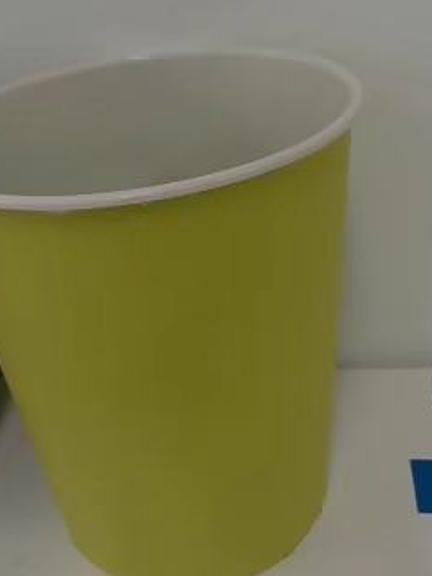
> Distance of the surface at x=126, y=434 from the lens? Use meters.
0.312
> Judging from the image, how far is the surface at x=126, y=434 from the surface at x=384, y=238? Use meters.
0.232
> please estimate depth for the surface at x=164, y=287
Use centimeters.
26.0
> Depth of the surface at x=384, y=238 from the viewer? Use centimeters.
46.5
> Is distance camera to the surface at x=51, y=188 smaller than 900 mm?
Yes.
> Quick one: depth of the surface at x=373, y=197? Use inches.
17.7
